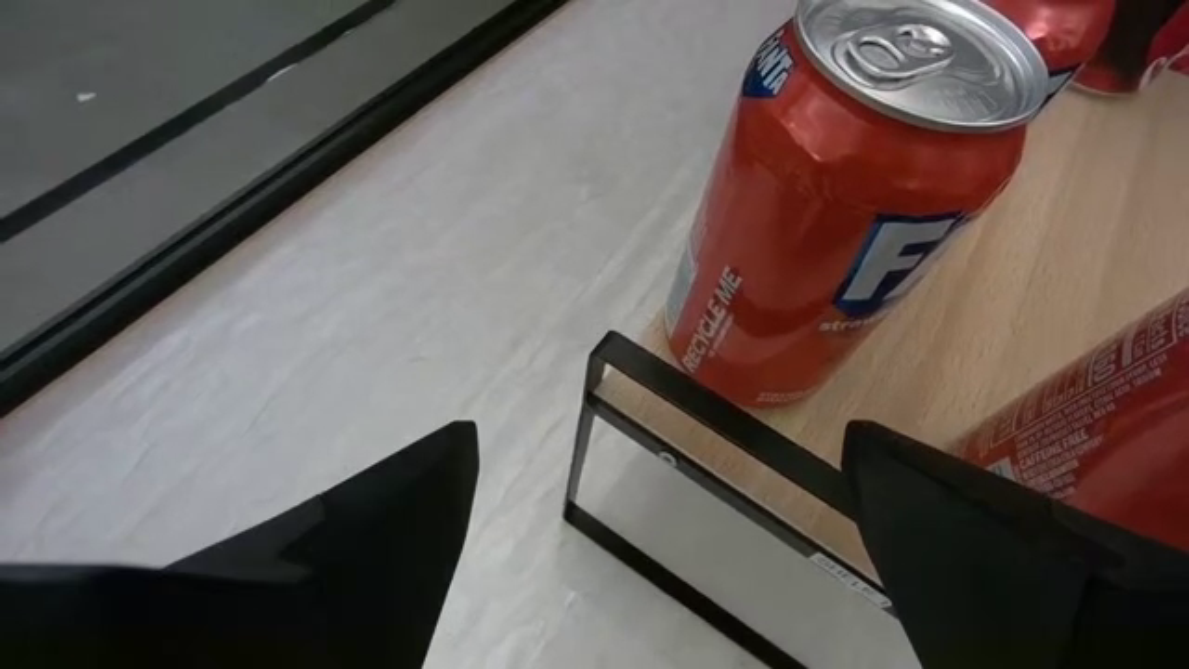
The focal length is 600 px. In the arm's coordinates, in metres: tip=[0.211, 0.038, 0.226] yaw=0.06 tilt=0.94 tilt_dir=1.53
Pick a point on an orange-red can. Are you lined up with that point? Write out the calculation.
Orange-red can: at (846, 196)
Going straight down, the gripper lands at: (563, 630)
Offset right in the picture ≈ 0.040 m
Offset up in the picture ≈ 0.049 m
Picture right, in the arm's axes = (cos(yaw), sin(yaw)) = (cos(0.06), sin(0.06)) = (0.998, 0.060)
Picture up, in the arm's axes = (-sin(yaw), cos(yaw)) = (-0.060, 0.998)
Move = offset right × picture right + offset up × picture up = 0.040 × (0.998, 0.060) + 0.049 × (-0.060, 0.998) = (0.037, 0.051) m
Goal = tip + move = (0.211, 0.038) + (0.037, 0.051) = (0.248, 0.089) m
Distance to move = √(0.037² + 0.051²) = 0.063 m
Lined up (within 0.02 m)? 0.063 ≥ 0.02, so no
